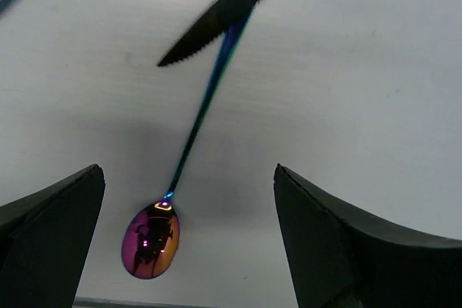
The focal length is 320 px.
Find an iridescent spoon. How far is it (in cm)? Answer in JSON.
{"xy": [150, 241], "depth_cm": 21.2}
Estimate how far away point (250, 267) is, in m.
0.25
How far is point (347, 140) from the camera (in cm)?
21.0
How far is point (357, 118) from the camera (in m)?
0.20
